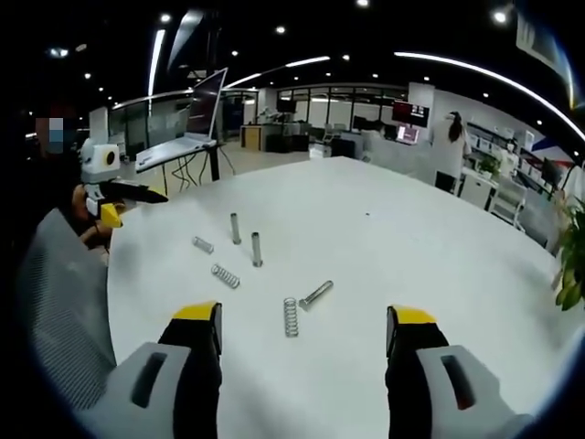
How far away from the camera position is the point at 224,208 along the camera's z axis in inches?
18.13

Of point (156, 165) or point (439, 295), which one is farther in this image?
point (156, 165)

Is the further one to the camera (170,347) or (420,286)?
(420,286)

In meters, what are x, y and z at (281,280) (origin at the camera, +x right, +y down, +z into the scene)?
(-0.028, 0.084, 0.277)

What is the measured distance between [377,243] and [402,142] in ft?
10.227

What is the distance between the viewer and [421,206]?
1.847ft

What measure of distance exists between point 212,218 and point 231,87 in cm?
684.6

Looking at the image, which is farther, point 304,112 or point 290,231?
point 304,112

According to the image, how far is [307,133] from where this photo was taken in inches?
224.10

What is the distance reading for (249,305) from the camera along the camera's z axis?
0.765ft

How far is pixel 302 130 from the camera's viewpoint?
217.50 inches

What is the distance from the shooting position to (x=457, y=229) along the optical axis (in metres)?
0.446

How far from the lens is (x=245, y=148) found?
17.704ft

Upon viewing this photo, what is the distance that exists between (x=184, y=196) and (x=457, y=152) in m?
2.410

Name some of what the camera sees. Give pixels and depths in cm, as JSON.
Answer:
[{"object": "spring", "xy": [290, 316], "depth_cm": 22.4}]

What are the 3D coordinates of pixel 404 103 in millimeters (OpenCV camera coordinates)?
(1742, -1994, 2426)

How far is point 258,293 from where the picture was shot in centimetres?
25.4

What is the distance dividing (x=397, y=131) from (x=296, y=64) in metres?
3.371
